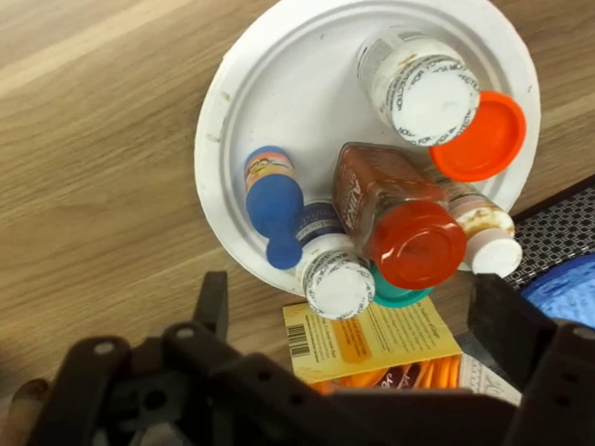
Question: When you look at this picture and think about how far things are from the camera, which would you say is nearer, the point at (128, 363) or the point at (63, 126)?
Answer: point at (128, 363)

Question: Let me know the depth of the point at (431, 213). Give it in centimeters.
Answer: 22.0

Question: Distance of the point at (114, 70) from the lens? Give it in centimeters.
Answer: 26.4

Question: Give me the depth of the point at (378, 405). Give it in centimeters.
Answer: 9.3

Question: Could you estimate how far the point at (17, 26) is from the camera? Give it in centimeters.
Answer: 24.5

Question: Work out how far the point at (7, 312) is from the camera's viewpoint. Give it in centimeters.
Answer: 33.4

